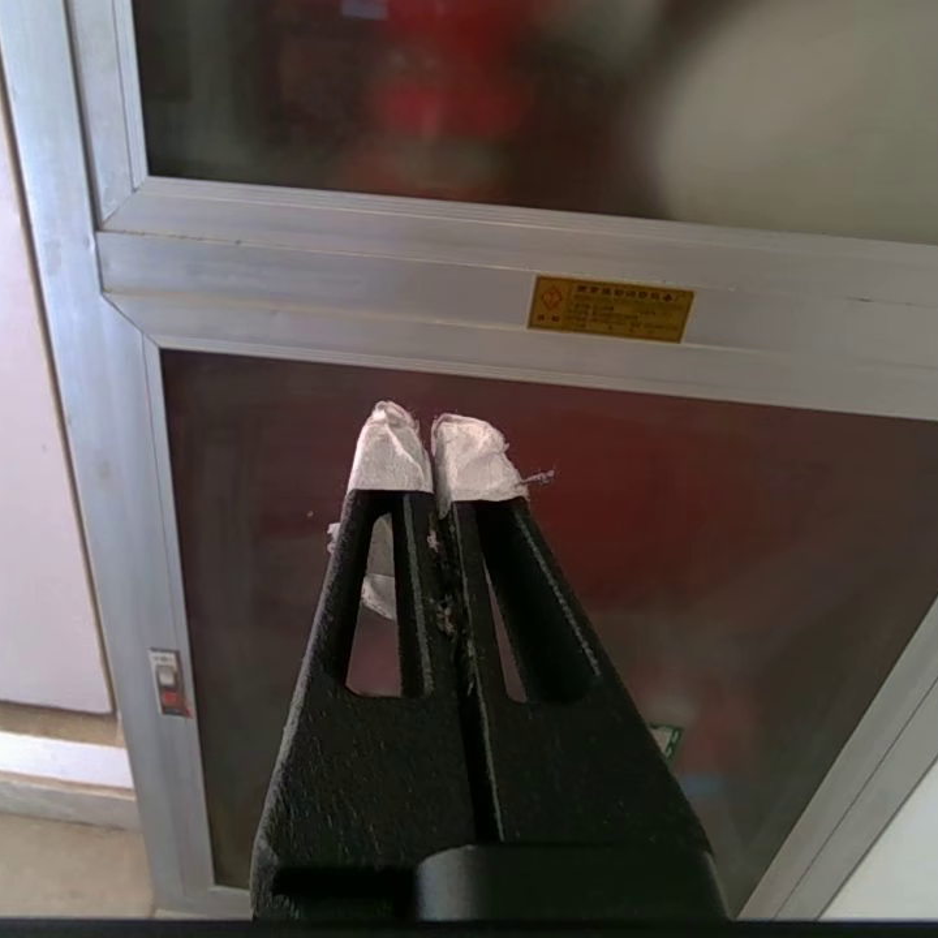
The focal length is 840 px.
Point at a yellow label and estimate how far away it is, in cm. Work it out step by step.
Pixel: (633, 310)
Opposite edges: (531, 301), (688, 316)
Size in pixels = √((688 - 531)² + (316 - 301)²) = 158 px
Actual size ≈ 9.5 cm
Distance from the camera = focal length × actual size / size in pixels = 840 × 9.5 / 158 = 50.5 cm
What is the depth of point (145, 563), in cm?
66.9
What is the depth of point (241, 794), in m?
0.845
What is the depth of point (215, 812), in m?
0.869
